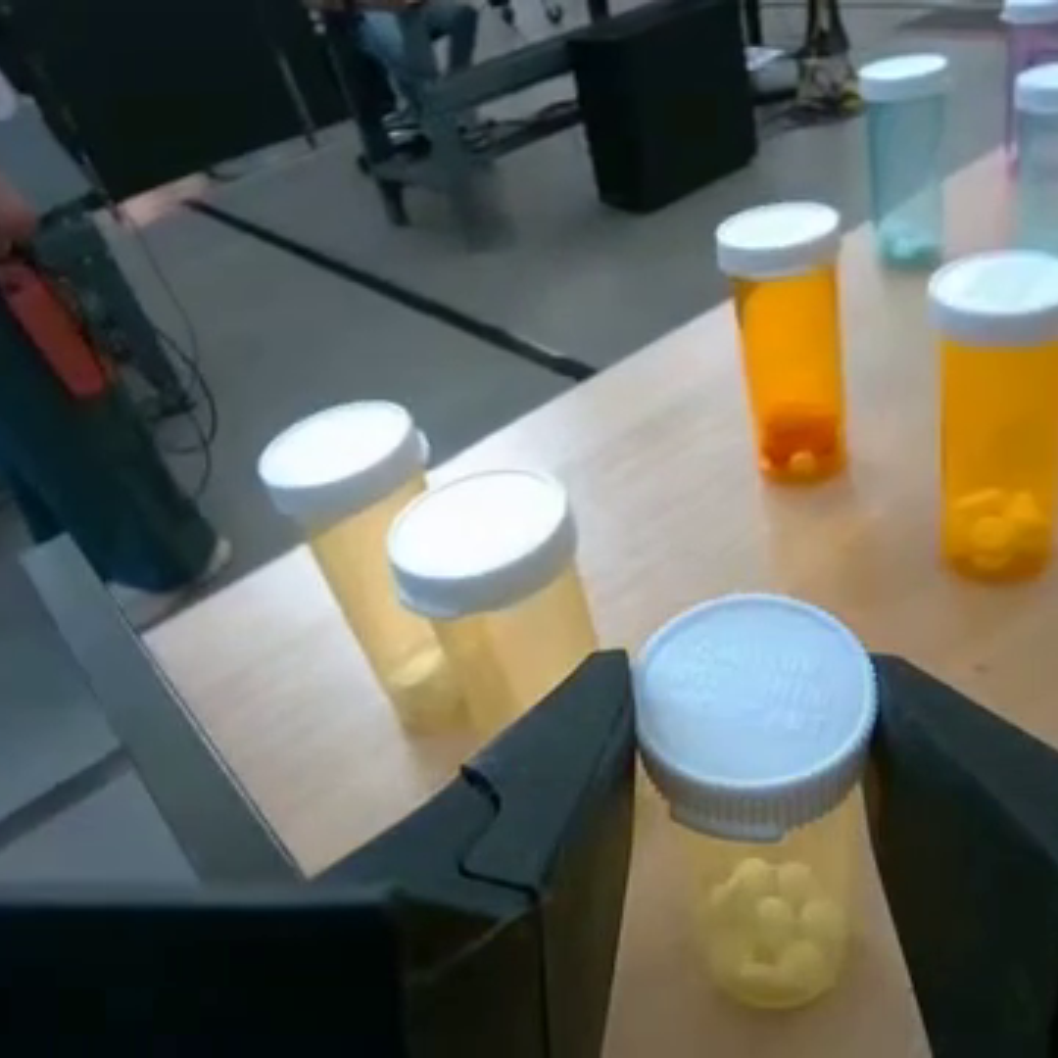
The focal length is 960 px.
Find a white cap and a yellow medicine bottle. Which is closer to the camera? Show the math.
White cap: at (759, 680), depth ≈ 10.2 cm
Yellow medicine bottle: at (1006, 295), depth ≈ 16.3 cm
Depths: 10.2 < 16.3
Closer to the camera: white cap
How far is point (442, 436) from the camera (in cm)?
229.7
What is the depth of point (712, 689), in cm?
10.1
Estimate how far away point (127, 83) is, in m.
3.75
